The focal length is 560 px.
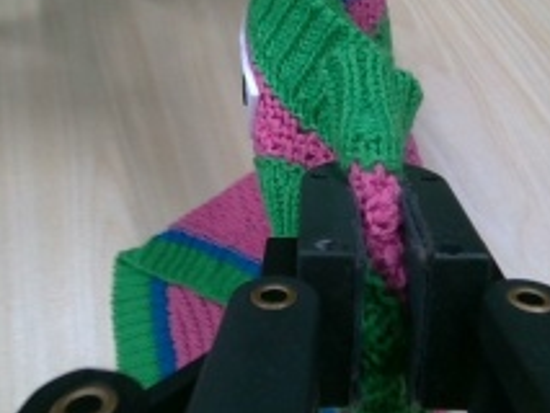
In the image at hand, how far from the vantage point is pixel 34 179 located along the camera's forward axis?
0.287 m

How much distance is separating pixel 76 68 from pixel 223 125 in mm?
99

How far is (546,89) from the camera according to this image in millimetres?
285

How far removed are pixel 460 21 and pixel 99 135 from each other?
0.213 meters

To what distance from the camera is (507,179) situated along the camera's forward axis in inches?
10.25

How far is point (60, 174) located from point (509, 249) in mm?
218

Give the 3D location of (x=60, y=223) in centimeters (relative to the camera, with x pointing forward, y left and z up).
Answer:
(27.3, 10.1, -0.7)

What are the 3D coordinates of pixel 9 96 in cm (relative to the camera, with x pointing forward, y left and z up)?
(31.7, 14.7, 6.1)

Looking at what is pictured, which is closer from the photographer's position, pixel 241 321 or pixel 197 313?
pixel 241 321

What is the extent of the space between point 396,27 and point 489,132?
0.089m

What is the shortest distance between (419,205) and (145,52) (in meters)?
0.275

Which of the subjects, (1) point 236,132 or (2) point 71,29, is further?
(2) point 71,29

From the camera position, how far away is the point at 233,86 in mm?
306

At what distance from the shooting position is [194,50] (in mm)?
324

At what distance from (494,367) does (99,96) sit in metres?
0.287

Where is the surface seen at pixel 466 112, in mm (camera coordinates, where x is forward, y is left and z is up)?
(282, -99, 49)

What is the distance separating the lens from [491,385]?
0.224 feet

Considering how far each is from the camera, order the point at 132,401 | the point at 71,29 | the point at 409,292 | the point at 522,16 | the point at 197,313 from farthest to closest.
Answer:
the point at 71,29 → the point at 522,16 → the point at 197,313 → the point at 409,292 → the point at 132,401

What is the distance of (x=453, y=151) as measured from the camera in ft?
0.892

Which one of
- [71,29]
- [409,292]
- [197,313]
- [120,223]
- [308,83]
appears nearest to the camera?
[409,292]

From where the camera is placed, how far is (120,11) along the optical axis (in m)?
0.347

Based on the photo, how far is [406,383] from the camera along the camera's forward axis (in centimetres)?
8.5
